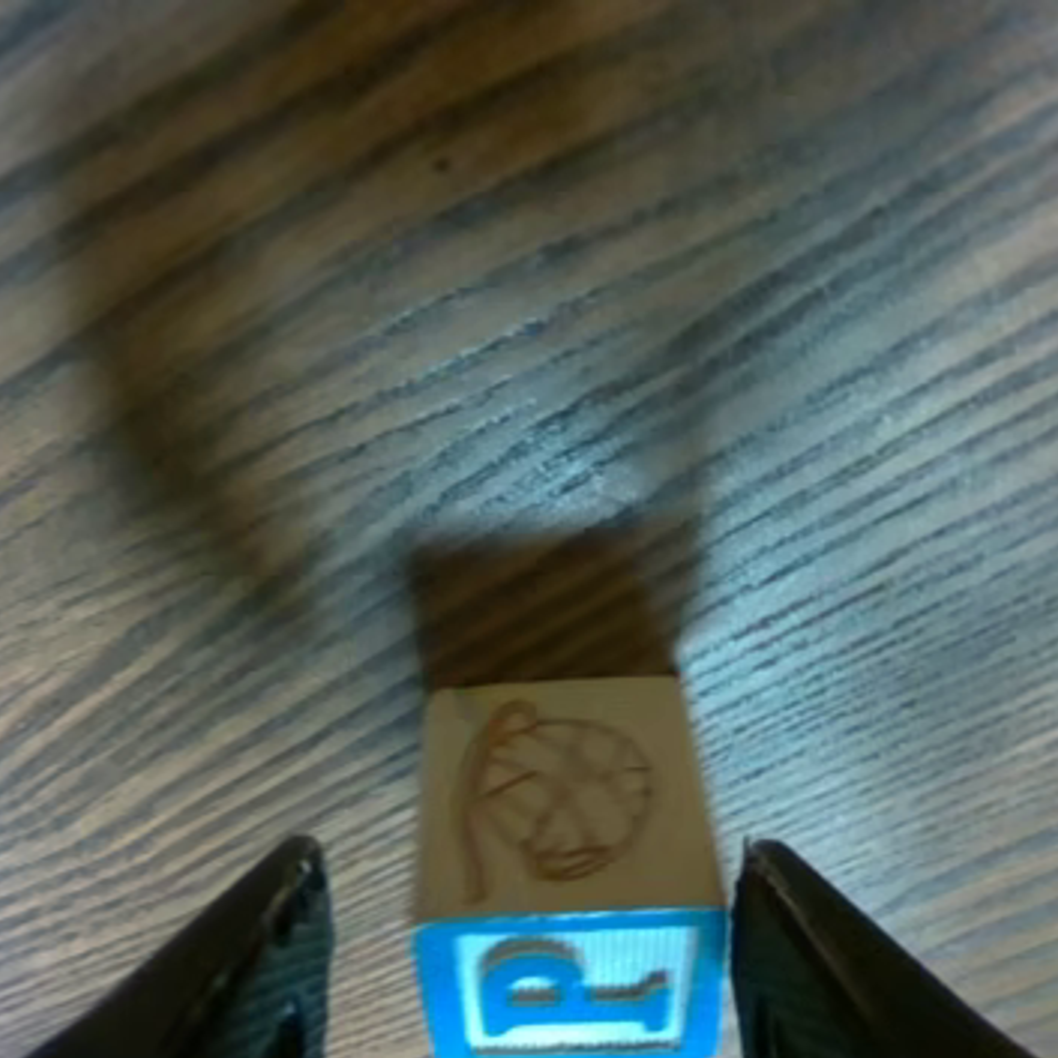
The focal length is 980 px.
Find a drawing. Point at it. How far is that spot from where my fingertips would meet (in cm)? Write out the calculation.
Where the fingertips would meet: at (526, 891), depth ~ 9.5 cm
Drawing: at (552, 783), depth ~ 9.8 cm
Forward = object depth - fingertip depth = 9.8 - 9.5 = 0.3 cm
Right of the fingertips ~ 0.3 cm
Down from the fingertips ~ -1.0 cm
Total distance = sqrt(forward**2 + right**2 + down**2) = sqrt(0.3**2 + 0.3**2 + (-1.0)**2) = 1.1 cm
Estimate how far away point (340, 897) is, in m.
0.136
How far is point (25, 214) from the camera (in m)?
0.081
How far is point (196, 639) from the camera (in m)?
0.108
